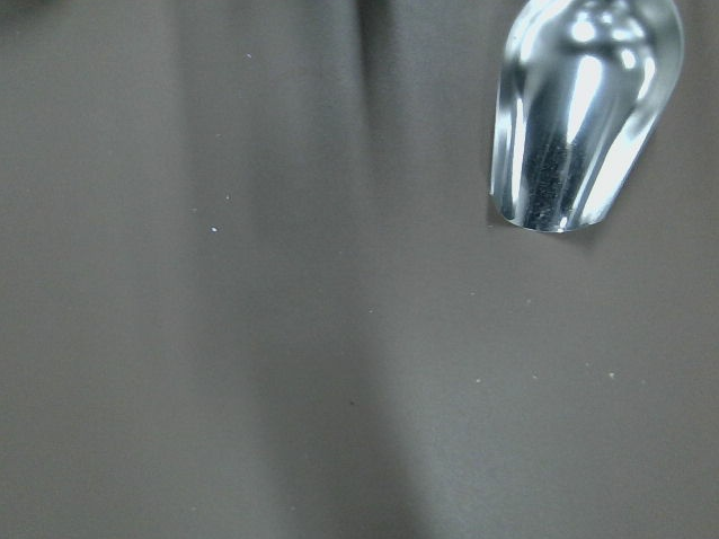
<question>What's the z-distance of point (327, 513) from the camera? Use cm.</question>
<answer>35</answer>
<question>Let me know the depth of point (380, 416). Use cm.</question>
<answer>34</answer>
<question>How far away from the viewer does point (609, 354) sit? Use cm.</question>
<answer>33</answer>
